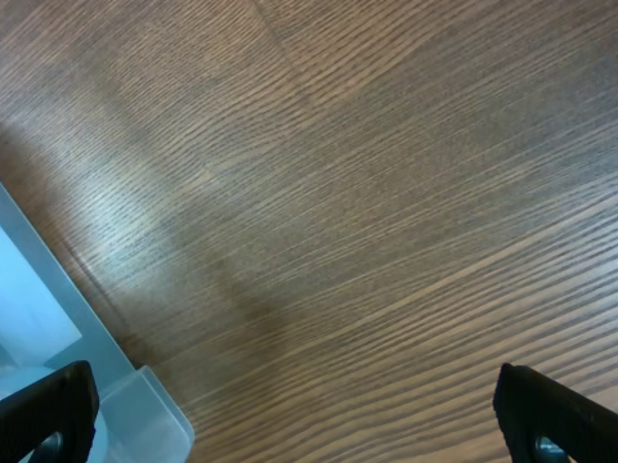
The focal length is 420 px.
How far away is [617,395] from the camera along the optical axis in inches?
9.66

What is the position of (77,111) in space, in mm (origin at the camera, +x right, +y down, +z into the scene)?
(-148, -77, 265)

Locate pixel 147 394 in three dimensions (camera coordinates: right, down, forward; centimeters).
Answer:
(-11.6, 11.7, 29.8)

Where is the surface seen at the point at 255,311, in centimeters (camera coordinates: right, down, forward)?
(-3.5, 5.3, 27.5)

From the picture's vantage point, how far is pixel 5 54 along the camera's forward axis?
26.5 centimetres

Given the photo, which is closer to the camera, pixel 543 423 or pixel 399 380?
pixel 543 423

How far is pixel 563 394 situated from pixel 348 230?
0.180m

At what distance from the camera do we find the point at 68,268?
0.292 metres

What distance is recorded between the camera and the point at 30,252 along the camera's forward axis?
11.46 inches

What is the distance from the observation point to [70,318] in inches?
11.68

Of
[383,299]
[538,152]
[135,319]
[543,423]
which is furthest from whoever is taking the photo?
[135,319]

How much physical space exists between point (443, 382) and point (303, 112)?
18.7 cm

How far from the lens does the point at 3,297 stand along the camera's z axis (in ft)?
0.984

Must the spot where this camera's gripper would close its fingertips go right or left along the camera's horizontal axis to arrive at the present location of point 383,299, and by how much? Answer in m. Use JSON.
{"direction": "right", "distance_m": 0.046}

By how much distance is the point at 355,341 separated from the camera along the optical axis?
267mm

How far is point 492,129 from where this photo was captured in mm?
226

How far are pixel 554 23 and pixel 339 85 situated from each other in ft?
0.369

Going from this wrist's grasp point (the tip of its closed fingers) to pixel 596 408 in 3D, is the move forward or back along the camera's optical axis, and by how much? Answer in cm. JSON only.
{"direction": "back", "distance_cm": 2.4}

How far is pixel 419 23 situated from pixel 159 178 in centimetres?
17.8

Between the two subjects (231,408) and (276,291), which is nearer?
(276,291)

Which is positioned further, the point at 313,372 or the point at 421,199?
the point at 313,372

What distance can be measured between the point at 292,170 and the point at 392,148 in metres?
0.059

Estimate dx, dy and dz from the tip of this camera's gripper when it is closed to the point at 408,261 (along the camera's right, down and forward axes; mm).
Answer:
(60, -17, 155)

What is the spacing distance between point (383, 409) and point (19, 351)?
0.268 metres

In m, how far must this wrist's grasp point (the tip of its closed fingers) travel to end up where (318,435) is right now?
0.220

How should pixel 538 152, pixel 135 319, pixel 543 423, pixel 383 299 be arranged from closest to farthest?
1. pixel 543 423
2. pixel 538 152
3. pixel 383 299
4. pixel 135 319

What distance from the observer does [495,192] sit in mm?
233
